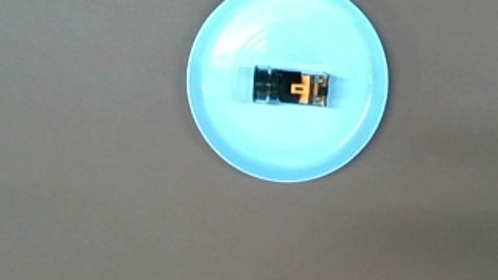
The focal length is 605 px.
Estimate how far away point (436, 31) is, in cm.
56.5
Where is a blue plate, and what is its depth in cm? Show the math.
Position in the image: (351, 114)
Endpoints: (187, 81), (388, 81)
Size in the image = 388 - 187 = 201 px
Real size: about 18.6 cm
Depth = focal length * real size / size in the image = 605 * 18.6 / 201 = 56.0 cm
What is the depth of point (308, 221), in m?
0.590
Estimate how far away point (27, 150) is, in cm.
58.3
